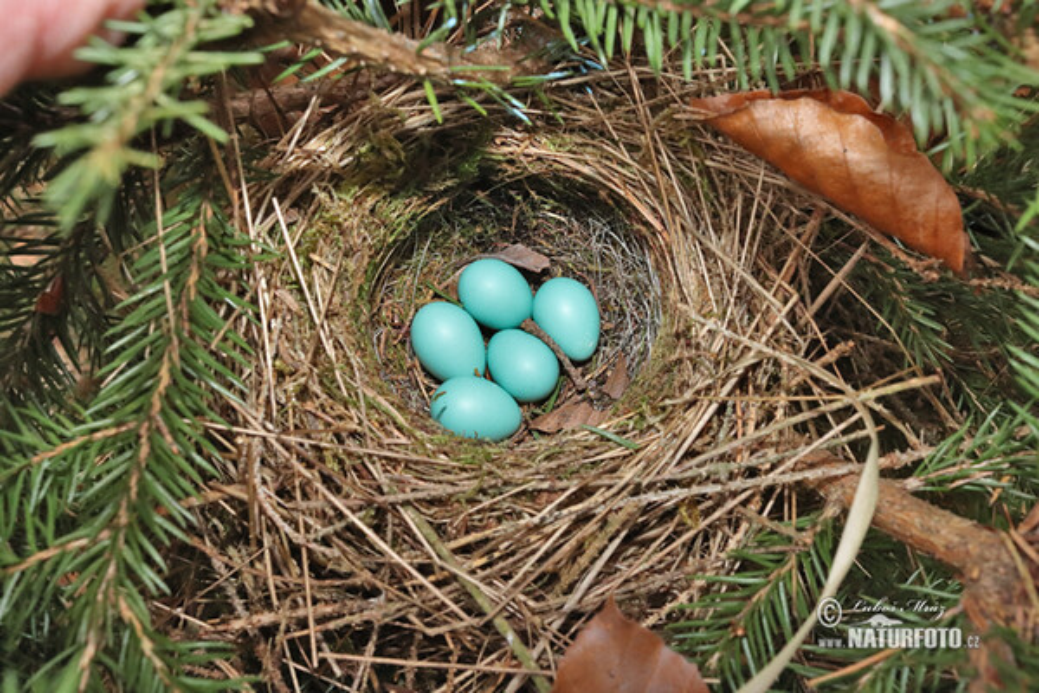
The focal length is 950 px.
Q1. Not the length, the width: how wide is the blue egg at (475, 409)?
A1. 1.4 cm

Q2. wondering how long the blue egg at (475, 409) is
A2. 2.1 cm

Q3. How much is the distance from the blue egg at (475, 409) to the nest cup at (542, 233)?
A3. 5.3 cm

Q4. How wide does the nest cup at (542, 233) measure?
A4. 6.4 cm

Q5. Give me the range from the camera to the nest cup at (542, 233).
A5. 24.4 cm

Q6. What's the depth of the blue egg at (475, 409) in this frame?
A6. 22.0 cm

